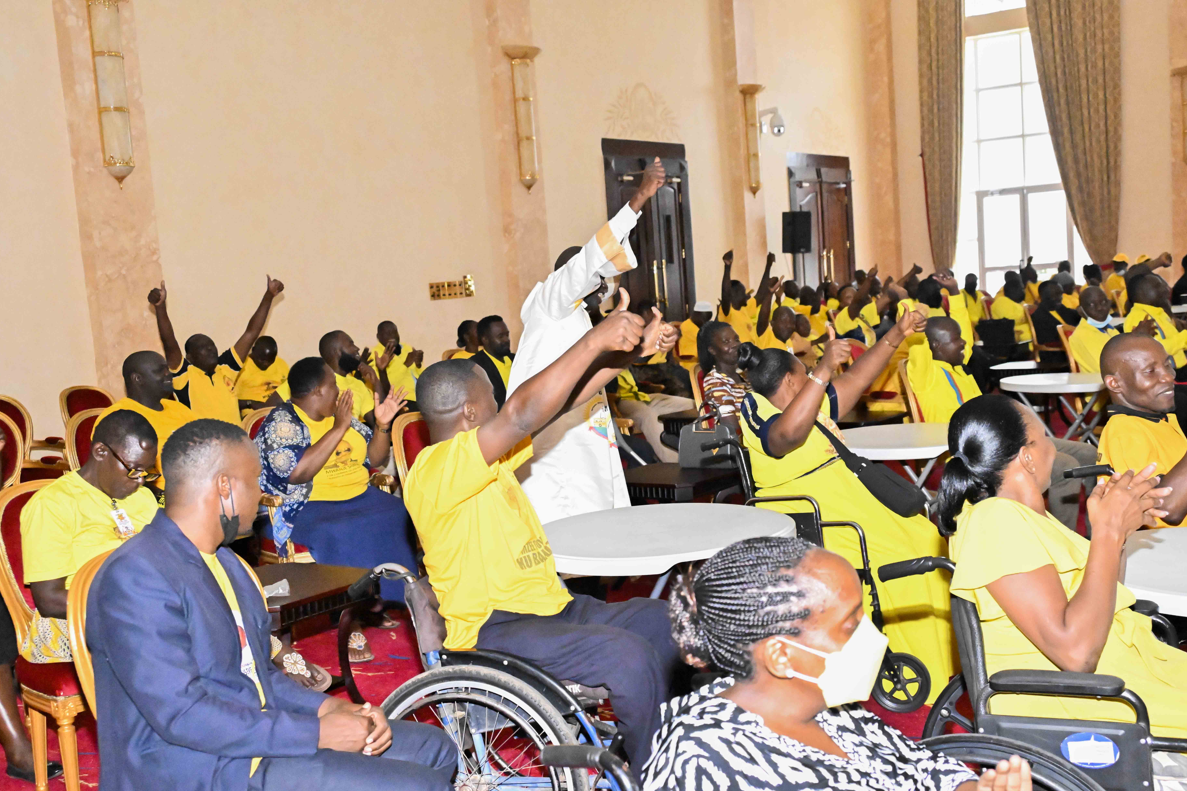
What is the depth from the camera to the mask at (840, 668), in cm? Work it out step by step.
Edge pixels: (785, 674), (887, 648)
True span across the line of sight ≈ 14.0 cm
Apparent span = √((887 - 785)² + (674 - 648)²) = 105 px
Focal length ≈ 1340 px
Distance = focal length × true span / apparent span = 1340 × 14.0 / 105 = 178.7 cm
